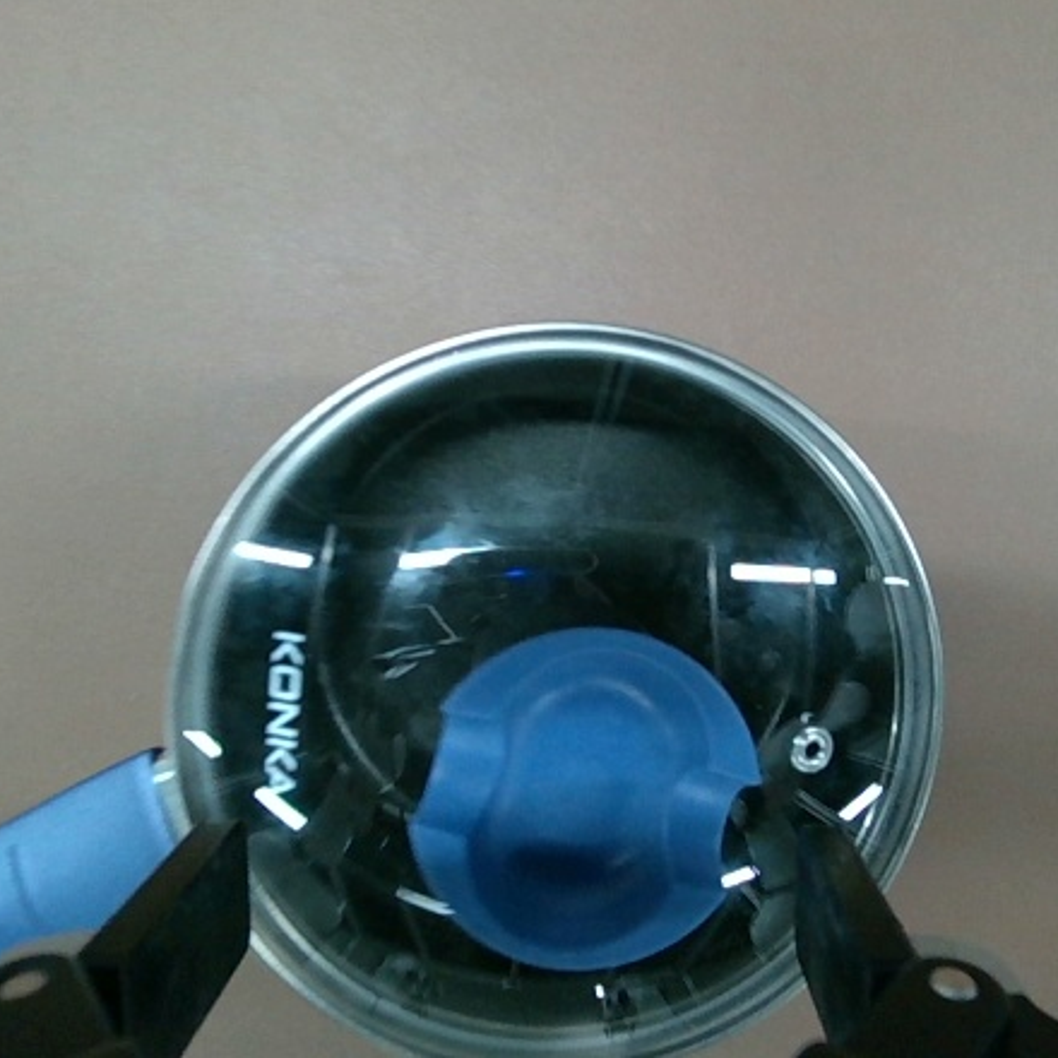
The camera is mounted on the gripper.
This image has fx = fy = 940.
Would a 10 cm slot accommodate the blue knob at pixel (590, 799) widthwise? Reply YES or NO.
YES

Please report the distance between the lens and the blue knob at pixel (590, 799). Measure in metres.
0.159 m

